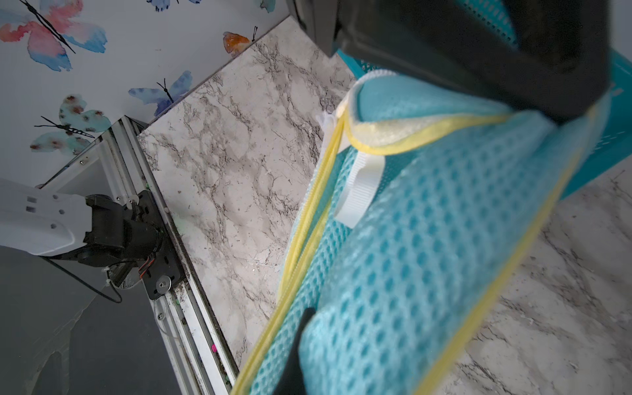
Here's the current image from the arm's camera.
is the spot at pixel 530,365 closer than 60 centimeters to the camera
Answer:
yes
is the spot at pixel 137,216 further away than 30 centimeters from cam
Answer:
yes
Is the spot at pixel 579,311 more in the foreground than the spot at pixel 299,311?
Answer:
no
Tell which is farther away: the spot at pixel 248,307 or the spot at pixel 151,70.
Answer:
spot at pixel 151,70
